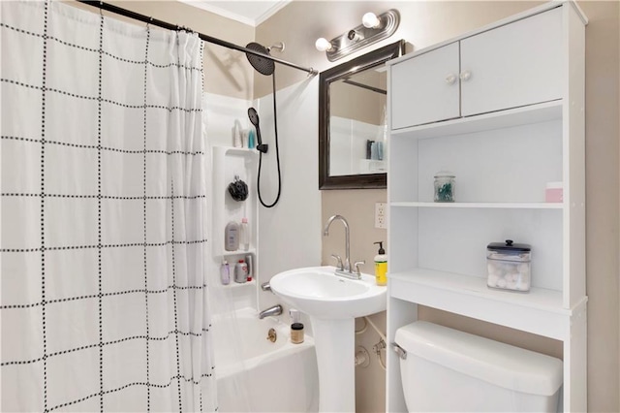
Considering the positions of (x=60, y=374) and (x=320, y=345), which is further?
(x=320, y=345)

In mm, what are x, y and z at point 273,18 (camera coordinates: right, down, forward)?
(-252, -1300, 2451)

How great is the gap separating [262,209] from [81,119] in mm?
1522

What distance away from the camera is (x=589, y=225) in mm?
1101

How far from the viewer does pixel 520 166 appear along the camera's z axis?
121 cm

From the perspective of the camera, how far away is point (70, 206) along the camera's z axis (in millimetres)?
1092

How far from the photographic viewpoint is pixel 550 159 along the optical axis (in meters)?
1.15

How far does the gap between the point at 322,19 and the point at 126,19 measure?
1.19 m

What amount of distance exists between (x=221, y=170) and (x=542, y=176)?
1826 millimetres

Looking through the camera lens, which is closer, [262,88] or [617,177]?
[617,177]

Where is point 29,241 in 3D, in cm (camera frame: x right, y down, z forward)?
(-81, 10, 102)

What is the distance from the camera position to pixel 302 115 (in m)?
2.19

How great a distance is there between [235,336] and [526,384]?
3.69ft

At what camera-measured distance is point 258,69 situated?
84.0 inches

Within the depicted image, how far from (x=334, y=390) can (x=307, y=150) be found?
1.31 meters

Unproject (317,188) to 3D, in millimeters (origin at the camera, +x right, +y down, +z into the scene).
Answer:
(43, -106, 2100)

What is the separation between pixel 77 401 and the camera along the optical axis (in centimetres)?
112

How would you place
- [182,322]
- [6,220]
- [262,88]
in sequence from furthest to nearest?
[262,88] → [182,322] → [6,220]

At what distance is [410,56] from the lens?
51.4 inches

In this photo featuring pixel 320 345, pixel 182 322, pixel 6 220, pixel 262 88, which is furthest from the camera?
pixel 262 88

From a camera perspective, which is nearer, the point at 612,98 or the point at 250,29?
the point at 612,98

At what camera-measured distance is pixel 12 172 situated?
39.2 inches

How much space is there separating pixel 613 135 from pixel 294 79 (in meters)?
1.67
